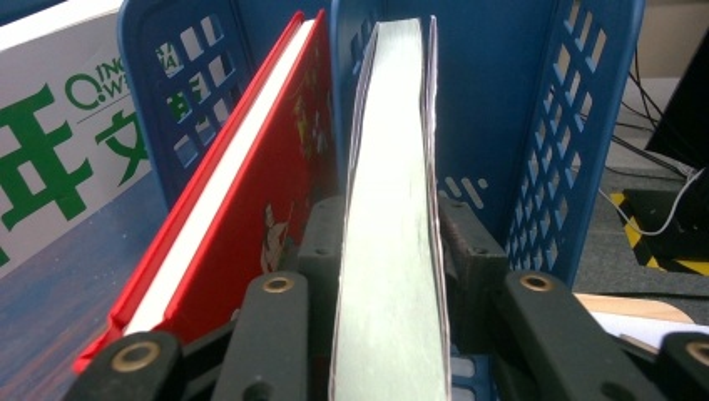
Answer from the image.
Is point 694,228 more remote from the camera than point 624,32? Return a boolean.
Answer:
True
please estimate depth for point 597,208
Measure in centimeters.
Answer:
127.8 cm.
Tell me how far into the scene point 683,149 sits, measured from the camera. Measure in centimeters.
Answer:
113.8 cm.
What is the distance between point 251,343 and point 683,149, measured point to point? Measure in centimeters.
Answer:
152.2 cm.
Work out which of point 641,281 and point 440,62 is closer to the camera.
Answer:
Point 440,62.
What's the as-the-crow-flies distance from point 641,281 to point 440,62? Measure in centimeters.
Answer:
121.7 cm.
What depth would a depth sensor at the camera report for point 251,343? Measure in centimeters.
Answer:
5.4 cm.
